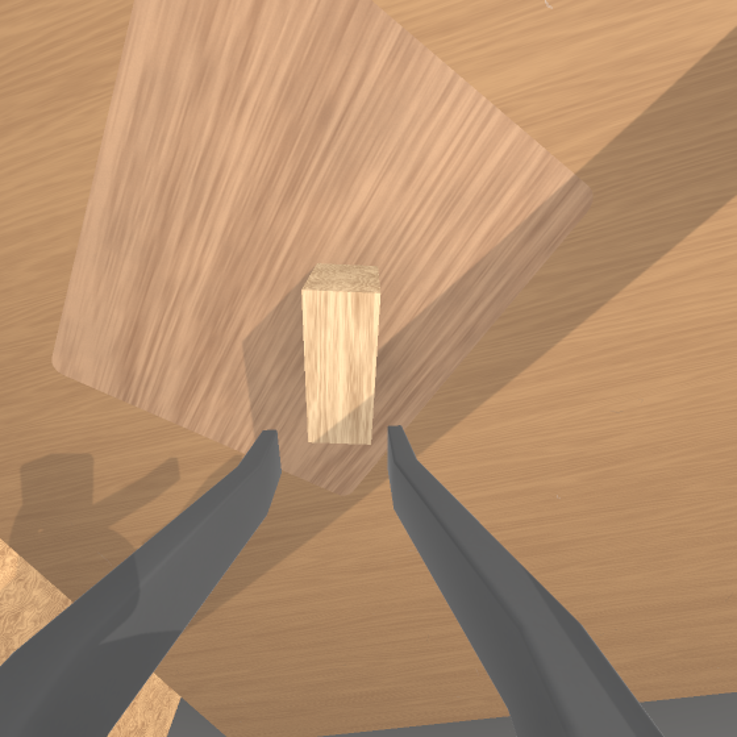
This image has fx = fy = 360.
viewer distance to the block @ [341, 352] (centimetres): 17.9
camera depth of pixel [278, 340] (centimetres): 23.7
pixel [429, 73] camera depth (centimetres): 17.1
farther one between pixel [502, 69] and pixel [308, 575]: pixel [308, 575]
distant one of pixel [101, 567], pixel [706, 299]: pixel [101, 567]
depth reading for pixel [109, 11] (centimetres): 16.1
